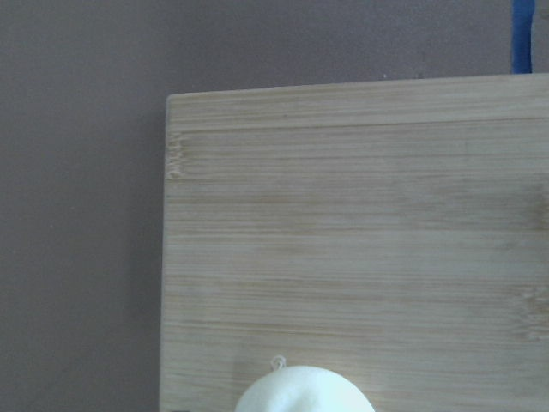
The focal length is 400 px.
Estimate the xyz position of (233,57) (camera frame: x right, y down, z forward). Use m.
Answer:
(-0.021, -0.075, 0.204)

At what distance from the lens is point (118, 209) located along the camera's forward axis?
0.210 m

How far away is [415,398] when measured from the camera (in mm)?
164

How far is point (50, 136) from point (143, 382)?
141 mm

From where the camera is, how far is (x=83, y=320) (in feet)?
0.688

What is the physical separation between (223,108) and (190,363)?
11.8cm

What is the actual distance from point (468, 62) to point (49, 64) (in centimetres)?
22.0

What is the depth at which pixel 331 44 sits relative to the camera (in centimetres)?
19.6

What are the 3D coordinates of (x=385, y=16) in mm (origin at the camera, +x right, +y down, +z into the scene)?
(53, -91, 192)

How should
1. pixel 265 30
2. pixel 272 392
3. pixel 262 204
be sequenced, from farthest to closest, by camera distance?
pixel 265 30, pixel 262 204, pixel 272 392

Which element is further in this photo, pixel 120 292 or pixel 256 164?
pixel 120 292

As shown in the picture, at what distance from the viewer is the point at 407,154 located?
0.171 metres

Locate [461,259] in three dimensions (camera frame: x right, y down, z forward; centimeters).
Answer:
(7.7, 2.3, 16.4)

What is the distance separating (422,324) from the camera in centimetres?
16.6

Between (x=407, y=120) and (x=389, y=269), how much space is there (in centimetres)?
6.4

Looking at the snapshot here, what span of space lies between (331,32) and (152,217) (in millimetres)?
130

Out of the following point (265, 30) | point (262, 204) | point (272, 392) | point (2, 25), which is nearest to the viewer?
point (272, 392)

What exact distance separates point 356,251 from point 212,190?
71mm

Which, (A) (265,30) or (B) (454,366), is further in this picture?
(A) (265,30)

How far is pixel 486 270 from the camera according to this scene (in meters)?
0.163

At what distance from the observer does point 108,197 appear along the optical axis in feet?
0.692

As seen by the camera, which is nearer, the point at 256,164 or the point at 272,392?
the point at 272,392

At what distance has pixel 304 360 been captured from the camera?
17.3cm
